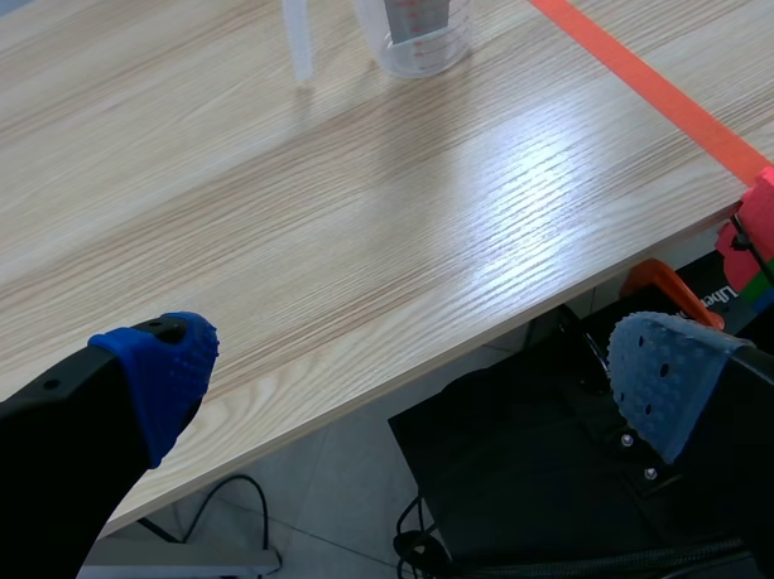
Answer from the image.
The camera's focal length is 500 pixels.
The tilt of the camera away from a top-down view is 31°.
